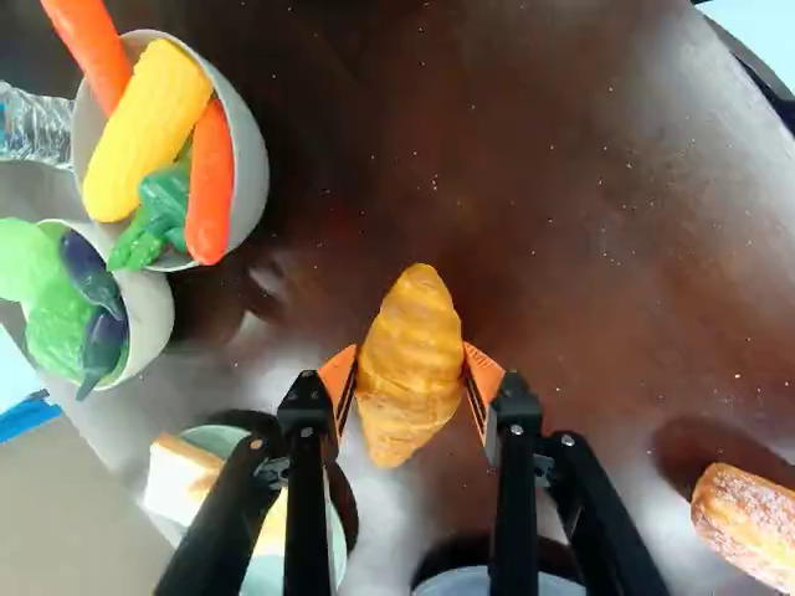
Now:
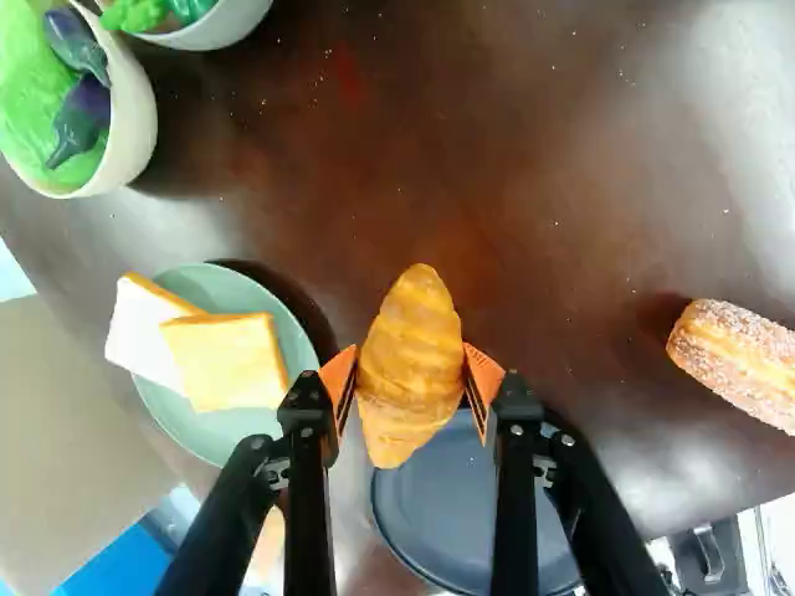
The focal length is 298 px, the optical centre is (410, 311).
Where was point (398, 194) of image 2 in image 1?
hidden
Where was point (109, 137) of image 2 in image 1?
[131, 346]
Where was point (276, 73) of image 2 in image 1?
[274, 262]
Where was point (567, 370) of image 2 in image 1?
hidden
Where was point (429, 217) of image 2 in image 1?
hidden
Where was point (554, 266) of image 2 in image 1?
[562, 428]
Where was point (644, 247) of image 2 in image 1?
[653, 411]
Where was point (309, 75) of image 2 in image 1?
[304, 263]
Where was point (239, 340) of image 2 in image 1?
hidden
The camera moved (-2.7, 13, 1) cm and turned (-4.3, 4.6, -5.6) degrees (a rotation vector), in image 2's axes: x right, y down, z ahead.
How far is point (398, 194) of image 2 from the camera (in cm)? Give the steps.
Match in image 1: hidden, so can't triangulate
Estimated depth: about 26.6 cm
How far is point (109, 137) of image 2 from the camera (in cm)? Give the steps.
Match in image 1: (131, 346)
Lens distortion: too large to triangulate
Estimated depth: about 23.2 cm
